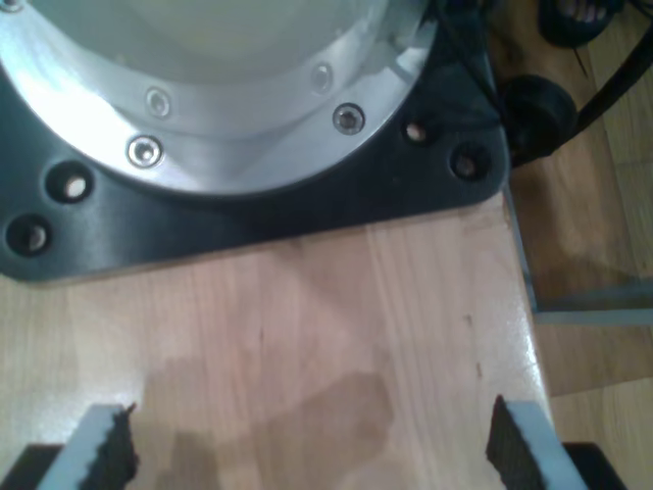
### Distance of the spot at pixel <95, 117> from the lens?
~5.8 inches

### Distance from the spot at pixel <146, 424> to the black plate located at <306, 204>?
~2.9 inches

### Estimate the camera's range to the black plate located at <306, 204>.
~6.3 inches

